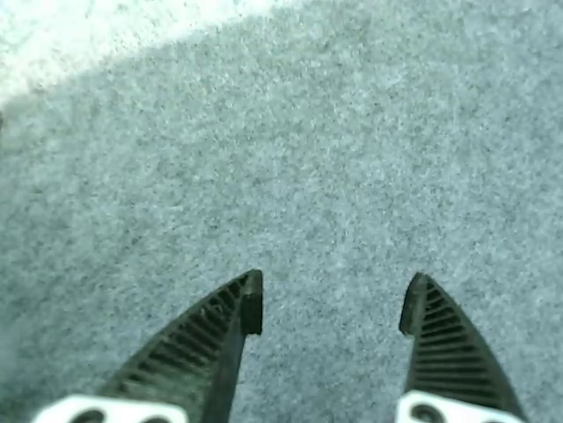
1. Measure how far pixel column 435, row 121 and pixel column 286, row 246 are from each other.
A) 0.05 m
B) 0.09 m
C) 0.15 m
B)
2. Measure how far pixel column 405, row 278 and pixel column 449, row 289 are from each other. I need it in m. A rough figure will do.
0.02 m
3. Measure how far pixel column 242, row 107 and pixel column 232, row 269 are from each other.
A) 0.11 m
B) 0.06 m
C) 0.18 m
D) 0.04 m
B)
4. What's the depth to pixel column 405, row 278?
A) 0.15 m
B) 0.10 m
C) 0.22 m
A)
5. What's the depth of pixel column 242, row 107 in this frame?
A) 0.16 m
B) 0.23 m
A)
